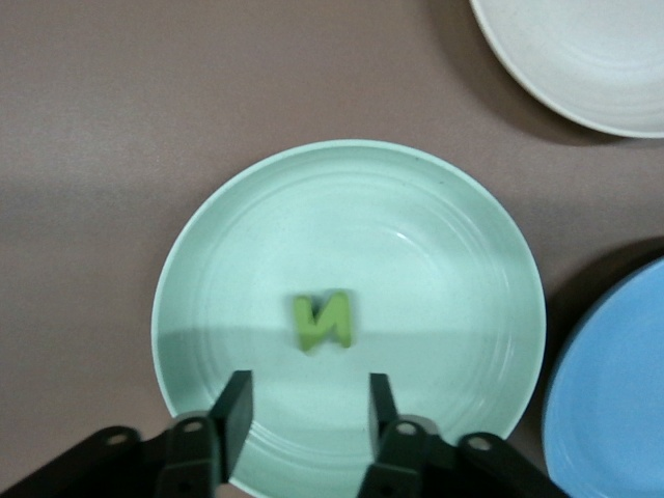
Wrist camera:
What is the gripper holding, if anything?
Nothing
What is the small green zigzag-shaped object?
A letter, N or M
Is the green letter at [324, 320] nearer to the point the photo was taken from than the point at [506, 450]? Answer yes or no.
no
How far apart, point to point, are the green letter at [324, 320] and the point at [38, 443]? Answer in a sentence.
Going straight from the green letter at [324, 320] to the point at [38, 443] covers 18.6 centimeters.
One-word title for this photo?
Plates
